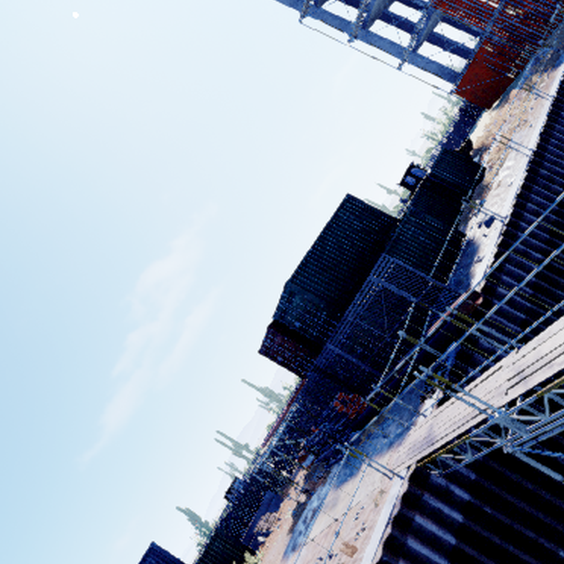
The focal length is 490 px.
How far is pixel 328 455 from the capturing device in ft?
58.9

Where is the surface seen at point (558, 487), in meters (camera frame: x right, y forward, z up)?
(5.94, 10.55, -4.50)

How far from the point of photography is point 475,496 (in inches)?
394

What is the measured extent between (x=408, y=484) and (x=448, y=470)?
81cm

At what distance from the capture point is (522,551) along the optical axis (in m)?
9.46

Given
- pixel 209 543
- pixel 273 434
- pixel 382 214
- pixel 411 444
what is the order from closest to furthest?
pixel 411 444, pixel 273 434, pixel 382 214, pixel 209 543

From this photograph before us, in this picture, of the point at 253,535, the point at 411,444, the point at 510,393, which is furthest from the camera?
the point at 253,535

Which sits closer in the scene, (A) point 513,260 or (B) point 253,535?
(A) point 513,260

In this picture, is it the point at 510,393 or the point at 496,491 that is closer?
the point at 510,393

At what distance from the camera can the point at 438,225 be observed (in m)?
20.7

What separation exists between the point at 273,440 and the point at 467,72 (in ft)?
94.2

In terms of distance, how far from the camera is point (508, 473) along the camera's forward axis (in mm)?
10391

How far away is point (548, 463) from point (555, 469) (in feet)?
0.68

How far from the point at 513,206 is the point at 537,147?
359 centimetres

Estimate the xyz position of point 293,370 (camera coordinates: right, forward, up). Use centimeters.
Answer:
(49, 2280, -433)

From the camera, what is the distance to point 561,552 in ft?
31.5

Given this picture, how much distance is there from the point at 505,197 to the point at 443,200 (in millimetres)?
7243

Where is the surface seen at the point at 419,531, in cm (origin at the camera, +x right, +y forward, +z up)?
(270, 924, -496)

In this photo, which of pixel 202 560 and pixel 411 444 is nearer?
pixel 411 444

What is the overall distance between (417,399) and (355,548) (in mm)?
4363

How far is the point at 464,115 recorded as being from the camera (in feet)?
147

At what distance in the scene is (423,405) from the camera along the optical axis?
1217cm

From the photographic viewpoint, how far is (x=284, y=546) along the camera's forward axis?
19148mm
